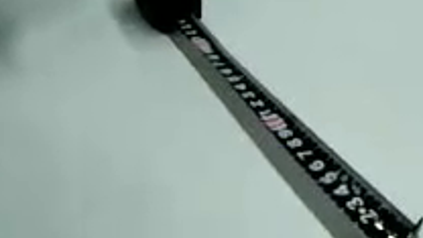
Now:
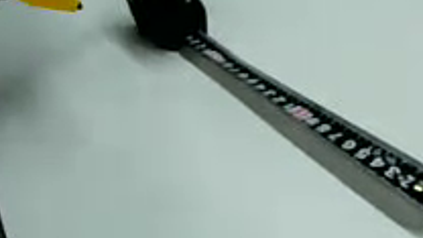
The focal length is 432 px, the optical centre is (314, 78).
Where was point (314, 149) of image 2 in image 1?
[282, 165]
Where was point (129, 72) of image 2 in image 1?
[120, 48]
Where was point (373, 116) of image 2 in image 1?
[350, 133]
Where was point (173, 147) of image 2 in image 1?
[146, 141]
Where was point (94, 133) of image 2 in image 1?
[75, 115]
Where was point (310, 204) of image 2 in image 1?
[267, 222]
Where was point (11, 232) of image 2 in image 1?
out of view
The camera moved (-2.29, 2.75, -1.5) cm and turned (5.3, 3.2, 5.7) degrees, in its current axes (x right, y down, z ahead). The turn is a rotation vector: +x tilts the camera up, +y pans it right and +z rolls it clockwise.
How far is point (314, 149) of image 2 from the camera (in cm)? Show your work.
Match in image 1: (282, 165)
Lens distortion: small
Without the rotation = (282, 165) rotated by (-5.3, -3.2, -5.7) degrees = (268, 212)
Disparity in y = 212 - 149 = 63 px
Pixels from centre = 212 - 78 = 134 px
Depth = (focal length × move down - pixels from centre × move ahead) / disparity = (432 × 2.75 - 134 × (-1.5)) / 63 = (1188 - (-201)) / 63 = 1389 / 63 = 22.0 cm
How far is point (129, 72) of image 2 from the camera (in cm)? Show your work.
Match in image 1: (120, 48)
Lens distortion: too large to triangulate
Depth by eye ≈ 30.4 cm
